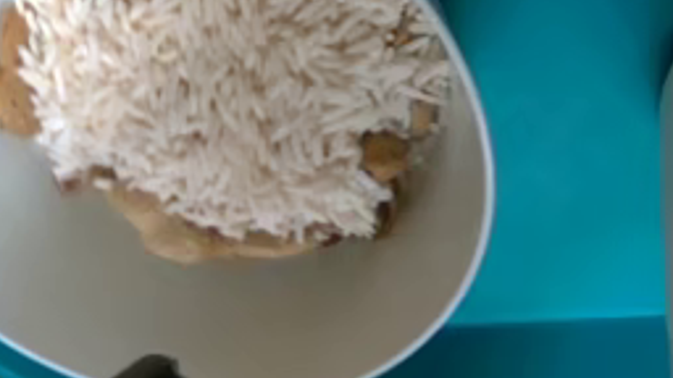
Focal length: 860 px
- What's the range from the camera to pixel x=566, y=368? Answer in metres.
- 0.215 m
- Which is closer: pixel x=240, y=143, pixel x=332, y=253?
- pixel x=240, y=143
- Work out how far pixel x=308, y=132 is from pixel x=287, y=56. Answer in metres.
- 0.016 m
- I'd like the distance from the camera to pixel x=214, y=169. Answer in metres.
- 0.170 m
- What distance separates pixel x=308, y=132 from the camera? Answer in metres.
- 0.168 m
